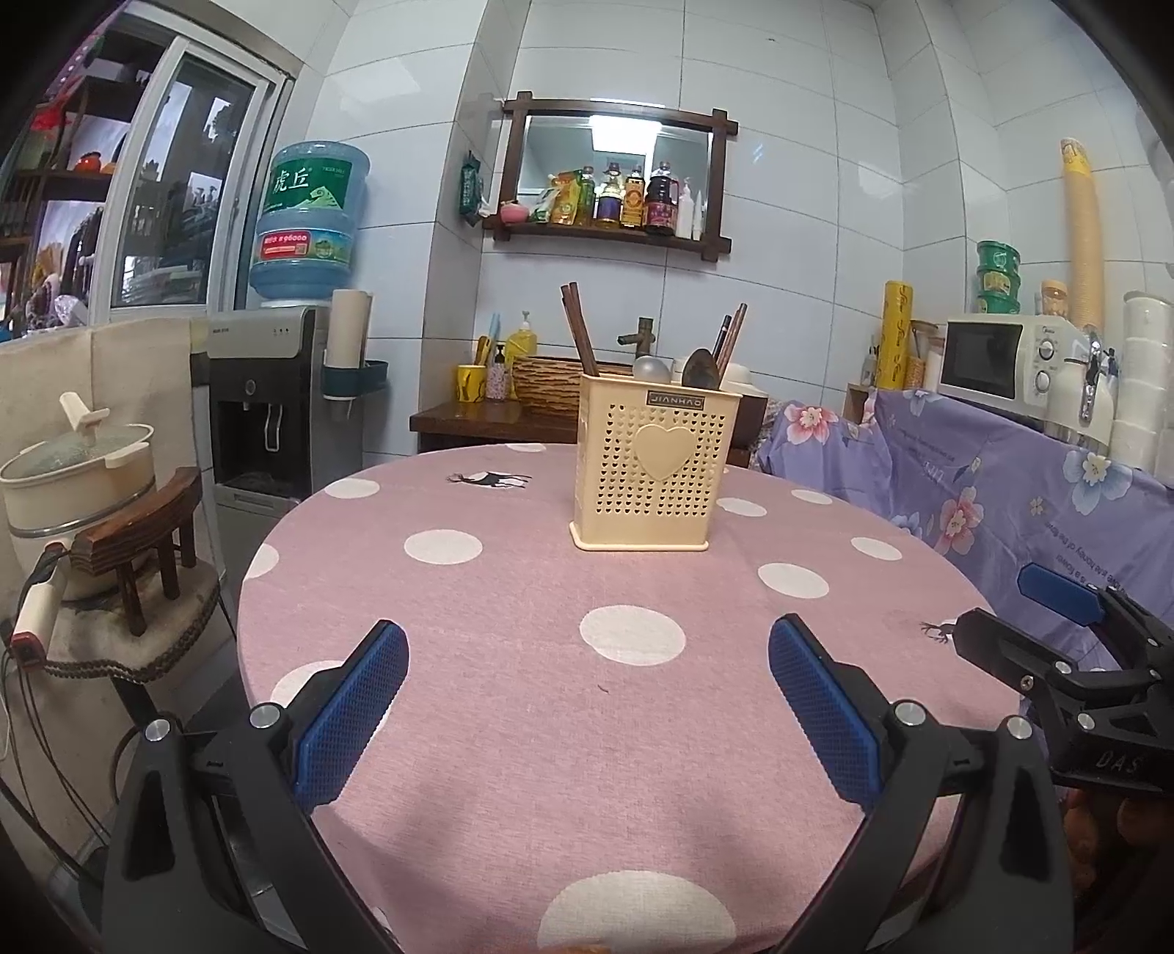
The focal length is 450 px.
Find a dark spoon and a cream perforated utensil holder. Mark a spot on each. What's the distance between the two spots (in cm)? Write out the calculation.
Dark spoon: pixel (700, 368), depth ~ 41.6 cm
Cream perforated utensil holder: pixel (650, 470), depth ~ 39.3 cm
Offset in the image plane ~ 11.4 cm
Depth offset = 41.6 - 39.3 = 2.3 cm
Distance = sqrt(offset in the image plane**2 + depth offset**2) = sqrt(11.4**2 + 2.3**2) = 11.6 cm
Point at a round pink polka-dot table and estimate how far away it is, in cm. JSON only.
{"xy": [513, 696], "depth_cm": 22.3}
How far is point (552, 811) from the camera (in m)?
0.15
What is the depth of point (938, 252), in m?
0.98
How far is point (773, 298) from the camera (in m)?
1.29
